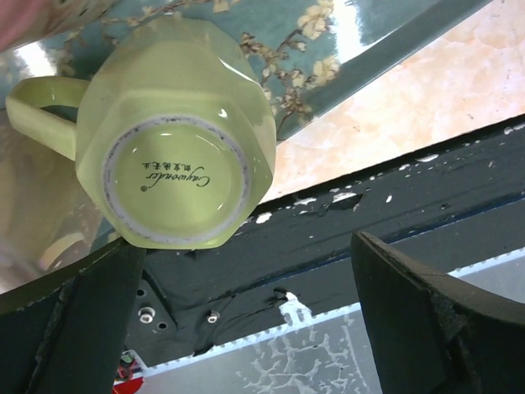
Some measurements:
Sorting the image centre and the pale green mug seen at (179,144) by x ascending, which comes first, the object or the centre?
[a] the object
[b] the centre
a
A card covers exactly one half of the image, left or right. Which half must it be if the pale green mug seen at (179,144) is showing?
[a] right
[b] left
a
